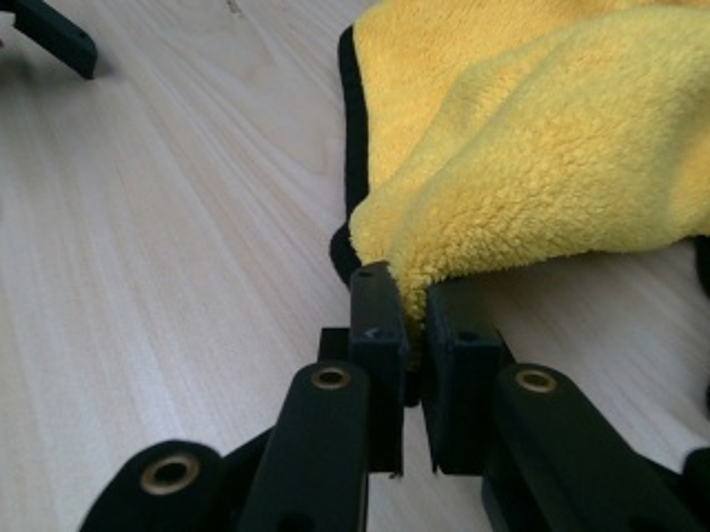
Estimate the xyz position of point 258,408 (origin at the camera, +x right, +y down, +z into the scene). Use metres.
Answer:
(-0.029, 0.043, 0.145)

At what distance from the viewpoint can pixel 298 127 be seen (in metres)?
0.214

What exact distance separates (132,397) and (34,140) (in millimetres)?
155

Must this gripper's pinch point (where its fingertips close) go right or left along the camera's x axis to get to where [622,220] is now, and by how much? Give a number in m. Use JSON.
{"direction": "right", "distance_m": 0.043}

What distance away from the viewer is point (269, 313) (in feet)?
0.532

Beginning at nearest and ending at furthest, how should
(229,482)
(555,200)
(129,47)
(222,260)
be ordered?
(229,482)
(555,200)
(222,260)
(129,47)

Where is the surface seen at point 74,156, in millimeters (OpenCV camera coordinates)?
(-130, -51, 223)

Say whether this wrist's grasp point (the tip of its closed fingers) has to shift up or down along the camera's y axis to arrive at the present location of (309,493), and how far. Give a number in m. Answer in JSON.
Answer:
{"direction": "down", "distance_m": 0.017}

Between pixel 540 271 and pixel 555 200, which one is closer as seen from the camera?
pixel 555 200

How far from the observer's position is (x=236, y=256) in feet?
0.586

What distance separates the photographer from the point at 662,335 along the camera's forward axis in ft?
0.474

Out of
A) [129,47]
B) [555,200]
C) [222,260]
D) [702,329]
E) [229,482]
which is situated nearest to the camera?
[229,482]

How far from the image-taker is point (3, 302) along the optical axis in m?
0.181

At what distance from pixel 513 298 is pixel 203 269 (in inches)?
4.33

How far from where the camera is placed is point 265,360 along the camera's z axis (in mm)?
153

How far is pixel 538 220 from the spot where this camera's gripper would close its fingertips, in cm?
3.7

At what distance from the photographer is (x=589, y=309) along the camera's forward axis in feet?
0.497

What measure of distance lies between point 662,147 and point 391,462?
3.11 inches

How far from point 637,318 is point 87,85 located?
27.6 centimetres

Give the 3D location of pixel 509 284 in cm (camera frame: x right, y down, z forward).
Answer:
(5.1, 0.6, 16.0)

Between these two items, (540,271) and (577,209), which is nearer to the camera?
(577,209)

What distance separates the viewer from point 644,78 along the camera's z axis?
9.3 cm

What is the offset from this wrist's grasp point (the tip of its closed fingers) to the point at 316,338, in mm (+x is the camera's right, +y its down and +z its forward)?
(-22, 17, 43)

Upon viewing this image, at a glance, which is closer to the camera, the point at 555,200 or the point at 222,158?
the point at 555,200

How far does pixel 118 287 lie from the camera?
17.9 centimetres

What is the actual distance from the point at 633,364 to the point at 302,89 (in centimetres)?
17.8

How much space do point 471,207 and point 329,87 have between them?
0.156 meters
